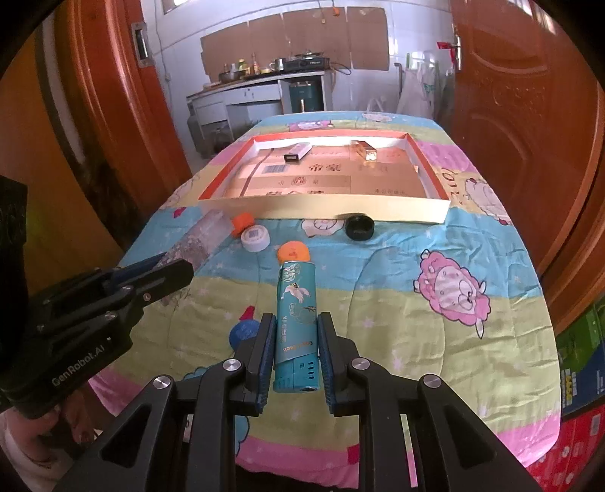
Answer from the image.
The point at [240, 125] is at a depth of 182 centimeters.
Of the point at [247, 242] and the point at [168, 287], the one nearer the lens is the point at [168, 287].
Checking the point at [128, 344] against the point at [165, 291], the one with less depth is the point at [128, 344].
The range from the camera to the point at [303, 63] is 120 centimeters.
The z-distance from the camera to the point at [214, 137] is 187 centimeters.
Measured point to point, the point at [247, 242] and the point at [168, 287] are 12 centimeters apart.
